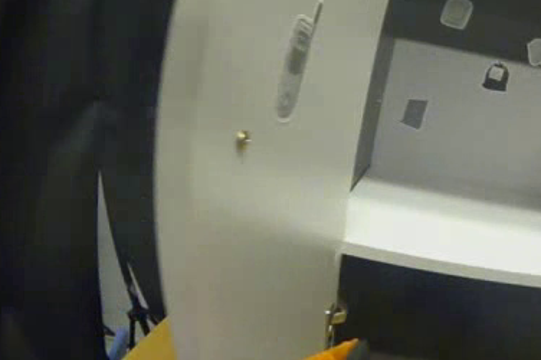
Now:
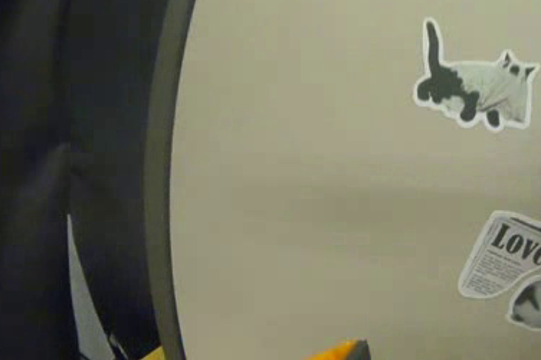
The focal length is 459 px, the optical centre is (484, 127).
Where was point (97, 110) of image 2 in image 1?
[129, 71]
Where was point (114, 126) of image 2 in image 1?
[146, 86]
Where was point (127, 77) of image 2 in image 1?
[160, 41]
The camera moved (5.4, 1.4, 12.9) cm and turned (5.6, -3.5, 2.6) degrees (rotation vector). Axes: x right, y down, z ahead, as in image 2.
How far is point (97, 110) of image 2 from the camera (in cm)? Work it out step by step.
Same point in image 1: (129, 71)
Lens distortion: too large to triangulate
Estimated depth ≈ 62.1 cm
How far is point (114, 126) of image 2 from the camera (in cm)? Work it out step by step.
Same point in image 1: (146, 86)
Lens distortion: too large to triangulate
Estimated depth ≈ 64.5 cm
